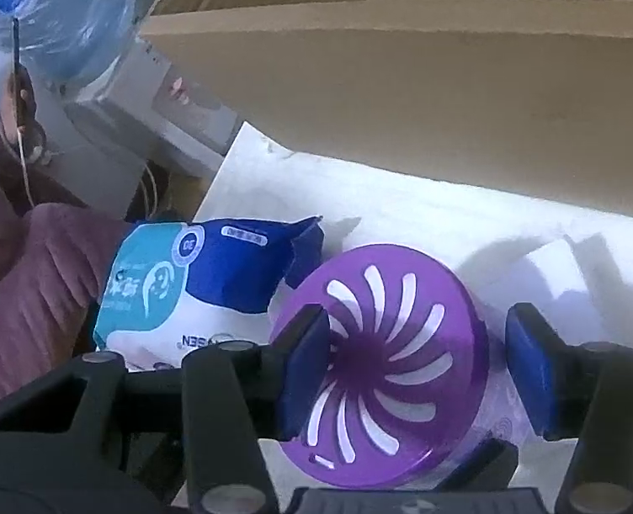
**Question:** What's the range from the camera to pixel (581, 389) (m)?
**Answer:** around 0.091m

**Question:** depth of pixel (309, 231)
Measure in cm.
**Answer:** around 26.0cm

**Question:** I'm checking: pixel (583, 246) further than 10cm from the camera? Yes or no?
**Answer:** yes

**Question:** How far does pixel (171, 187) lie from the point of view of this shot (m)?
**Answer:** around 0.860m

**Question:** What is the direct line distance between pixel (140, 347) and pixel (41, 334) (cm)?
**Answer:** around 44.5cm

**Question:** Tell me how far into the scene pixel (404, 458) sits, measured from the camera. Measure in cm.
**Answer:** around 12.2cm

